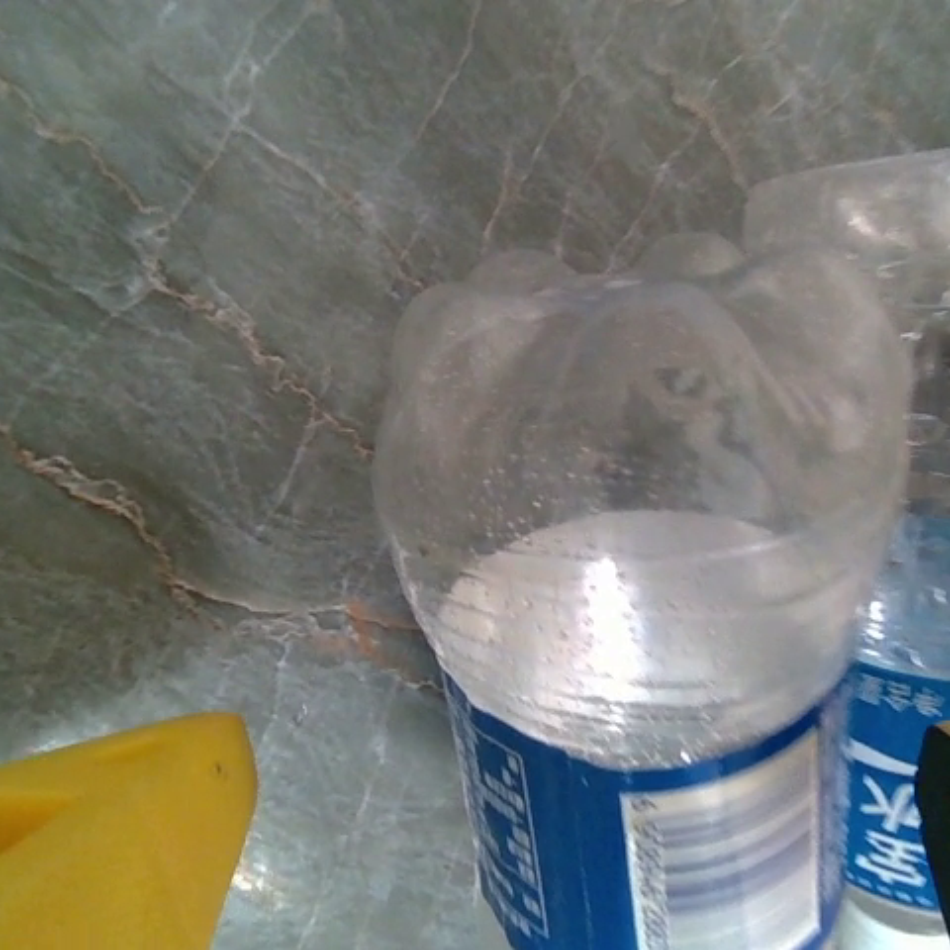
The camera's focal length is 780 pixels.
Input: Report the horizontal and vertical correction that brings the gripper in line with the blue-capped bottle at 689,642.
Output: right: 1 centimetre, then up: 2 centimetres
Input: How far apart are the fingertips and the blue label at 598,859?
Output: 1 centimetre
